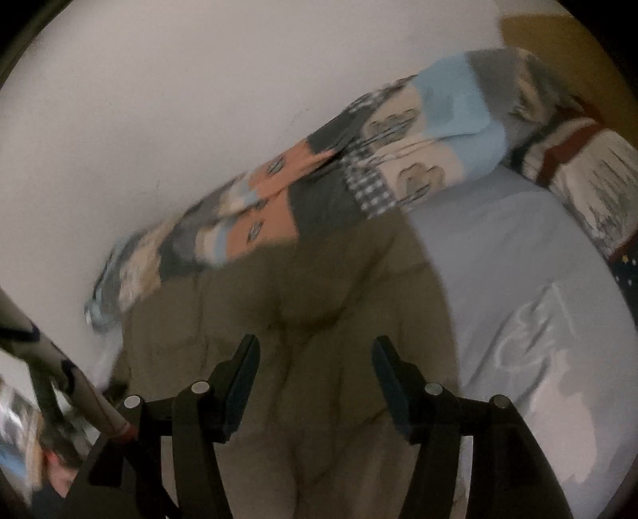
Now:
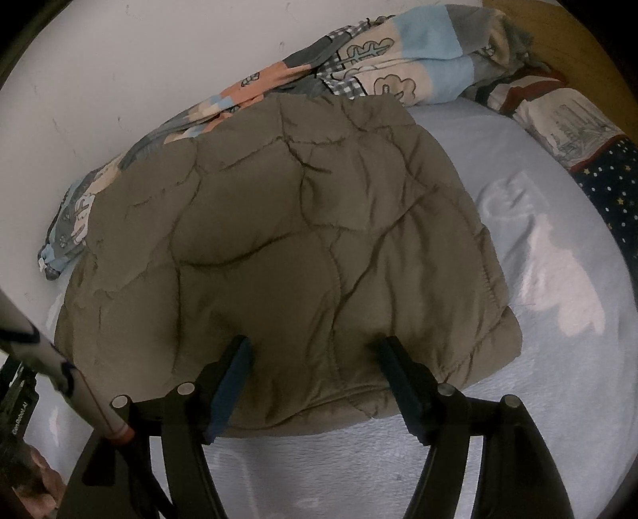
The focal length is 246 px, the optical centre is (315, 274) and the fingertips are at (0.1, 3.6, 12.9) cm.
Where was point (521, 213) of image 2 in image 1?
[537, 357]
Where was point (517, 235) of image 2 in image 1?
[523, 389]
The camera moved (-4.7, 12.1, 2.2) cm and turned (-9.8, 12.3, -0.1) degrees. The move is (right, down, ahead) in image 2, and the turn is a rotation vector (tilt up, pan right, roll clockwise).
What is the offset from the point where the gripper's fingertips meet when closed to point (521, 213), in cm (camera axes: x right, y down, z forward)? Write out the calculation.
Match in image 1: (537, 357)
Lens distortion: too large to triangulate
Depth: about 19.7 cm
Right of the camera: about 23.3 cm
Down from the camera: about -6.9 cm
From the fingertips = (right, down, depth) - fingertips = (23.3, -6.9, 19.7) - (0.1, 3.6, 12.9) = (23.2, -10.5, 6.8) cm
Between the fingers? no
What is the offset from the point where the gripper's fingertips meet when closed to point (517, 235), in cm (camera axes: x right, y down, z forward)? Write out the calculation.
Match in image 1: (523, 389)
Lens distortion: too large to triangulate
Depth: about 18.6 cm
Right of the camera: about 20.9 cm
Down from the camera: about -4.0 cm
From the fingertips = (right, down, depth) - fingertips = (20.9, -4.0, 18.6) - (0.1, 3.6, 12.9) = (20.8, -7.6, 5.7) cm
Between the fingers? no
